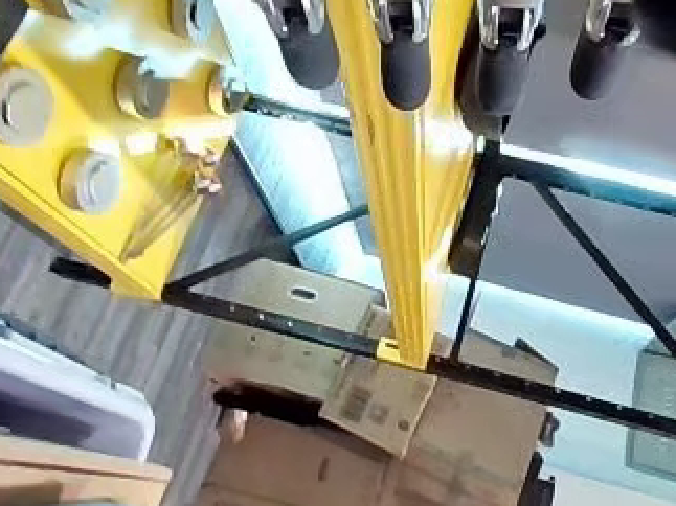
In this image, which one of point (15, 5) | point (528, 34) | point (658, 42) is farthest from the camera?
point (15, 5)

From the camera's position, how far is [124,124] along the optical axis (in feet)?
3.20

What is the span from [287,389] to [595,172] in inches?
38.67

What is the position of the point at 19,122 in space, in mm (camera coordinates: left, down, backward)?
(342, -143, -771)

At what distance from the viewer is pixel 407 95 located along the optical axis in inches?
6.70

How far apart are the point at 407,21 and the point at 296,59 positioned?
3.0 cm

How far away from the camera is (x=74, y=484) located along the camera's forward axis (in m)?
0.49

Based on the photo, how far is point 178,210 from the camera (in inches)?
45.42

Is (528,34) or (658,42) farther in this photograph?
(528,34)

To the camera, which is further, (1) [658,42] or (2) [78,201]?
(2) [78,201]

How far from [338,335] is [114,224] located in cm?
38.3

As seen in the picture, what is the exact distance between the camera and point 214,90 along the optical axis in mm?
1144

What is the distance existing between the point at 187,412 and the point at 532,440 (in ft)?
3.12

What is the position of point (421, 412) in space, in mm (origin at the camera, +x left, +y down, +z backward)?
(-214, 408, -1637)

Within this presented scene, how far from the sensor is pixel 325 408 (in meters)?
1.67

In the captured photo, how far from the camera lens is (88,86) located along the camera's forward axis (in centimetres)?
89.3

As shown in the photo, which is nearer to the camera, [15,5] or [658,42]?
[658,42]

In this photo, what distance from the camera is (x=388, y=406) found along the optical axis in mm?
1639

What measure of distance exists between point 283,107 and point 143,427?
0.76 m

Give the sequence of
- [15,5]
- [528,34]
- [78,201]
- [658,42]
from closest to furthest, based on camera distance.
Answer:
[658,42] < [528,34] < [15,5] < [78,201]

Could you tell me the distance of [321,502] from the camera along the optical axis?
196.8 centimetres

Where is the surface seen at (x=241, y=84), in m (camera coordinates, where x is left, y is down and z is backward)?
(0.165, -0.297, -1.185)
